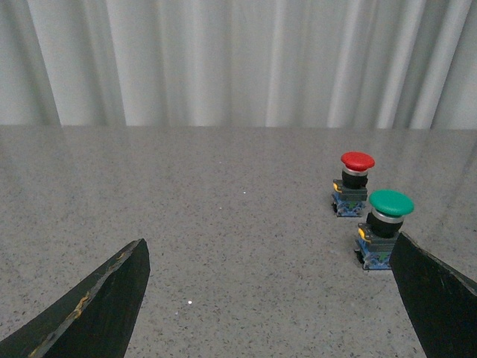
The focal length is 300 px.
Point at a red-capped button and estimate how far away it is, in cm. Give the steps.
Location: (356, 160)
Opposite edges: (340, 159), (374, 164)
Size in the image = √((374 - 340)² + (164 - 159)²) = 34 px
True size ≈ 3.8 cm
Depth = focal length · true size / size in the image = 300 · 3.8 / 34 = 33.5 cm
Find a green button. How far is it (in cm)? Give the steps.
Location: (391, 203)
Opposite edges: (370, 202), (413, 202)
Size in the image = 413 - 370 = 43 px
True size ≈ 3.7 cm
Depth = focal length · true size / size in the image = 300 · 3.7 / 43 = 25.8 cm
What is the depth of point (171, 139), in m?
0.614
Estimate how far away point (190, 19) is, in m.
0.576
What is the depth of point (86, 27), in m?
0.606
